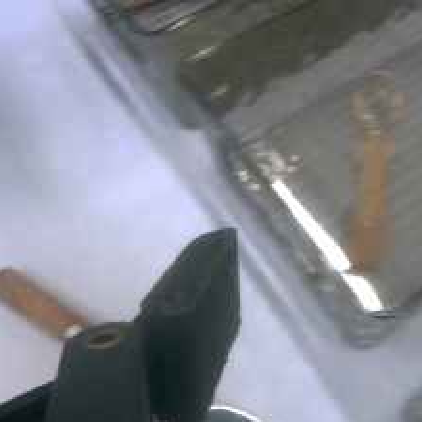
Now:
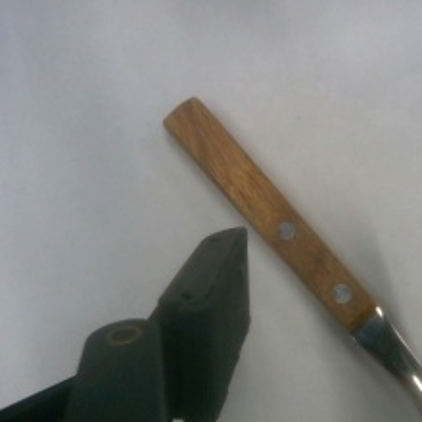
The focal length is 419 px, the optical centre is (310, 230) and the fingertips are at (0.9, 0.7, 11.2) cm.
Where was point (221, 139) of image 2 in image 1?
[26, 285]
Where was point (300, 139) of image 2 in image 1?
[84, 270]
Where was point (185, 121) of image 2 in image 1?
[0, 283]
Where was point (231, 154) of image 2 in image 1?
[33, 293]
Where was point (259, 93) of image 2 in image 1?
[54, 249]
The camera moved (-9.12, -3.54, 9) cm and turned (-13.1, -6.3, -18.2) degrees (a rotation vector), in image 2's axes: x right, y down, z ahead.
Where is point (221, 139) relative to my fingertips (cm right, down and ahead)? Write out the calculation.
Same point in image 1: (26, 285)
Lens distortion: small
Without the rotation = (26, 285) rotated by (13.1, 6.3, 18.2) degrees = (96, 109)
Disparity in x = 96 - 221 = -125 px
Pixels from centre = 96 - 310 = -214 px
Depth = (focal length × move right - pixels from centre × move ahead) / disparity = (419 × (-9.12) - (-214) × 9) / (-125) = (-3821.28 - (-1926)) / (-125) = -1895.28 / (-125) = 15.2 cm
Right of the camera = (x - centre x) × depth / focal length = (221 - 310) × 15.2 / 419 = -3.2 cm
Down from the camera = (y - centre y) × depth / focal length = (139 - 230) × 15.2 / 419 = -3.3 cm
From the fingertips = (right, down, depth) - fingertips = (-3.2, -3.3, 15.2) - (0.9, 0.7, 11.2) = (-4.1, -4.0, 4.0) cm
If I closed now, would that point be between the fingertips? no
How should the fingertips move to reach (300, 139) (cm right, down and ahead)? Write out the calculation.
Same point in image 1: (84, 270)
Lens distortion: small
Without the rotation = (84, 270) rotated by (13.1, 6.3, 18.2) degrees = (149, 112)
Disparity in x = 149 - 300 = -151 px
Pixels from centre = 149 - 310 = -161 px
Depth = (focal length × move right - pixels from centre × move ahead) / disparity = (419 × (-9.12) - (-161) × 9) / (-151) = (-3821.28 - (-1449)) / (-151) = -2372.28 / (-151) = 15.7 cm
Right of the camera = (x - centre x) × depth / focal length = (300 - 310) × 15.7 / 419 = -0.4 cm
Down from the camera = (y - centre y) × depth / focal length = (139 - 230) × 15.7 / 419 = -3.4 cm
From the fingertips = (right, down, depth) - fingertips = (-0.4, -3.4, 15.7) - (0.9, 0.7, 11.2) = (-1.3, -4.1, 4.5) cm
If I closed now, would that point be between the fingertips? no
